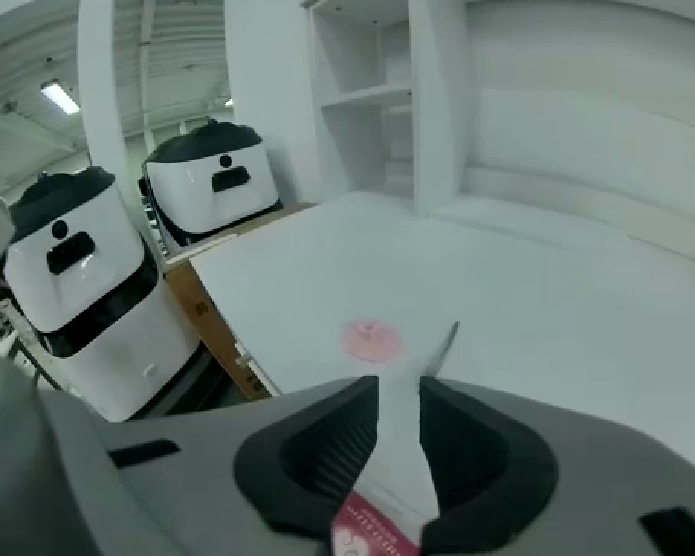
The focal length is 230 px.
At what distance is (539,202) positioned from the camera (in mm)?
398

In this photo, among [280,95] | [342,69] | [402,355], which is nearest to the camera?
[402,355]

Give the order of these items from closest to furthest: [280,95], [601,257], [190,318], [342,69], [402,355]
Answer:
[402,355]
[601,257]
[342,69]
[190,318]
[280,95]

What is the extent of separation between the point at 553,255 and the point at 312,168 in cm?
100.8

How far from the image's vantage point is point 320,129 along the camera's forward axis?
504mm

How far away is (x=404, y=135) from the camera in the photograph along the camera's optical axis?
595 mm

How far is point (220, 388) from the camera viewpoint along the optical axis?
3.283 feet

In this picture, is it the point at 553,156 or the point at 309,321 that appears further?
the point at 553,156

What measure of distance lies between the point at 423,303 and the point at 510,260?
159 mm

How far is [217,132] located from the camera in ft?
2.685

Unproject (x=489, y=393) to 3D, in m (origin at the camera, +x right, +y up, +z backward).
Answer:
(0.057, -0.050, -0.080)

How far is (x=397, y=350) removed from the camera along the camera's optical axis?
7.69 inches

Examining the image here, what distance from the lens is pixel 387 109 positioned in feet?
1.921

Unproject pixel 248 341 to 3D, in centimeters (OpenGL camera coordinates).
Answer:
(-10.3, -6.5, -23.3)

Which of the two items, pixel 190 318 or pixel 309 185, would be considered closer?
pixel 190 318

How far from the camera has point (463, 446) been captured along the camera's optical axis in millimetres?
67

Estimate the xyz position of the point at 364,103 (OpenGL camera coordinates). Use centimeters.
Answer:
(2.4, 40.5, -45.5)

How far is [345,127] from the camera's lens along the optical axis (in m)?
0.539

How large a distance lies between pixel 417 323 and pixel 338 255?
177mm

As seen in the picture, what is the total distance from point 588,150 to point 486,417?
58.1 cm

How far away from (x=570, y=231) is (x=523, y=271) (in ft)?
0.701

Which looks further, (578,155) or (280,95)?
(280,95)

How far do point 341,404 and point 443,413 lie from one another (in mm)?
41
